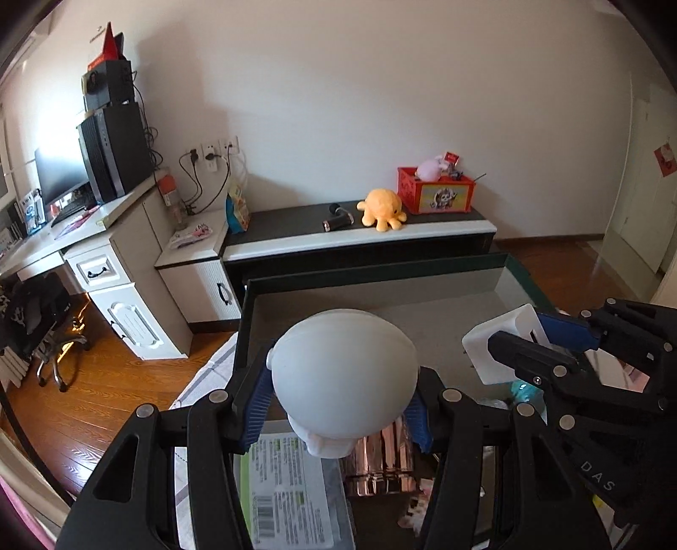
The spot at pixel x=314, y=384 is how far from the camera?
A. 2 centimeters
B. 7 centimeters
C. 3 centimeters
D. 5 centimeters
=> B. 7 centimeters
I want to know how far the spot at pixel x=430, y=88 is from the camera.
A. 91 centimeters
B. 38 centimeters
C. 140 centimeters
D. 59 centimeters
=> A. 91 centimeters
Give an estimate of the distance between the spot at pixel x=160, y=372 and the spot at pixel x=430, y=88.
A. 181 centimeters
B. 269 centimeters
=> A. 181 centimeters
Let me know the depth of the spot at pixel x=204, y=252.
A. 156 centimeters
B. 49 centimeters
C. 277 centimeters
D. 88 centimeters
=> D. 88 centimeters
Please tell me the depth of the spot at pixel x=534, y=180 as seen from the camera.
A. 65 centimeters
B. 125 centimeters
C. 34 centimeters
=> B. 125 centimeters
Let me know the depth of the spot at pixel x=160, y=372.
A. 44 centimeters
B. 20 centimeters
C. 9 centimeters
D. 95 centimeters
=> D. 95 centimeters
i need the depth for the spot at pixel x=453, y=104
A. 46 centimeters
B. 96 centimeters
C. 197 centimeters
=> B. 96 centimeters
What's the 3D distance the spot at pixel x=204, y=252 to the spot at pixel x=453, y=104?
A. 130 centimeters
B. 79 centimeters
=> A. 130 centimeters
